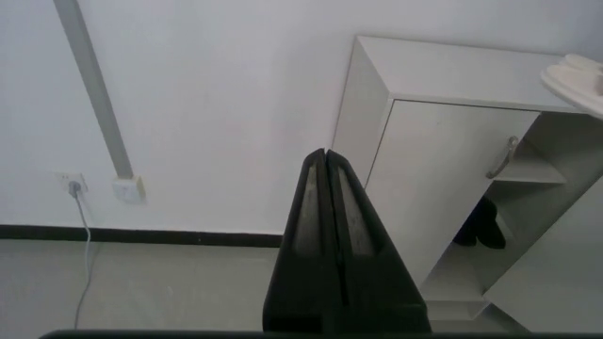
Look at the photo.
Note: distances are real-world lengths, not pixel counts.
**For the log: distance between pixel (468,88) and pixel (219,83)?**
Around 16.6 inches, point to point.

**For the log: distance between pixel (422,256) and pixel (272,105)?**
Around 17.0 inches, point to point.

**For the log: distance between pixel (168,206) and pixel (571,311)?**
Around 36.8 inches, point to point.

